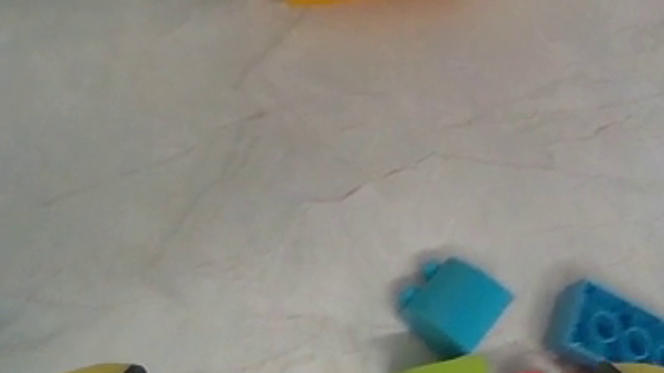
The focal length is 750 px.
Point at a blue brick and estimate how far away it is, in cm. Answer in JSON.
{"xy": [456, 301], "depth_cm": 30.2}
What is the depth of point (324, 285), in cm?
31.9
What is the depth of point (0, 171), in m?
0.303
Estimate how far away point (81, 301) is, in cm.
29.2
